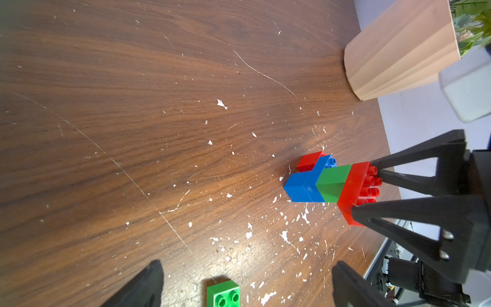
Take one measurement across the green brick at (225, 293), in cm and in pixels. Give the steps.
Physical size ≈ 3.5 cm
Edges: (207, 293), (240, 293)
Size in pixels = 240 − 207 = 33 px
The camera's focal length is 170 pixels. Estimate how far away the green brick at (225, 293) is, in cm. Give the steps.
Distance from the camera = focal length × physical size / size in pixels = 170 × 3.5 / 33 = 18.0 cm
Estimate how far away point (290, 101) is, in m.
0.31
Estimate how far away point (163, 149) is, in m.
0.18
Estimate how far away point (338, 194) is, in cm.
21.8
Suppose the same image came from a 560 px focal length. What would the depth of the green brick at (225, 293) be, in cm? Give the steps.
Distance from the camera = focal length × physical size / size in pixels = 560 × 3.5 / 33 = 59.4 cm
